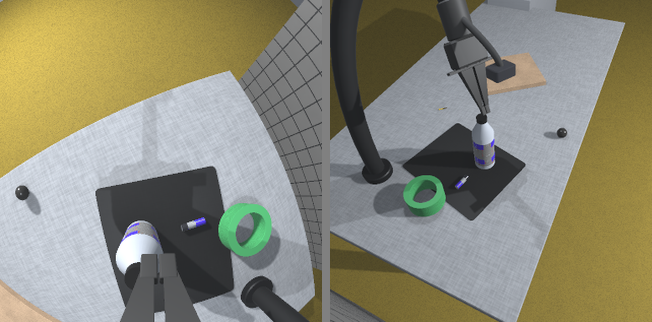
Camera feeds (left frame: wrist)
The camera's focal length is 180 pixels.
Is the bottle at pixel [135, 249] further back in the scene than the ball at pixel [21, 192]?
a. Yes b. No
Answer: b
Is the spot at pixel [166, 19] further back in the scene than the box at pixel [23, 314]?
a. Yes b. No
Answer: a
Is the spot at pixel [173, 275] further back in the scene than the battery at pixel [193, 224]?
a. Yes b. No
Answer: b
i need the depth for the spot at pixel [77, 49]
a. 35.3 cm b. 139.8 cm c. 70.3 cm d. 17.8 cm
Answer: b
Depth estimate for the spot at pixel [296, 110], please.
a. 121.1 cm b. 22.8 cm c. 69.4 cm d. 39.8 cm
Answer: d
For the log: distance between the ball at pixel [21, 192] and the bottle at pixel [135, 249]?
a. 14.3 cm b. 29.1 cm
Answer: b
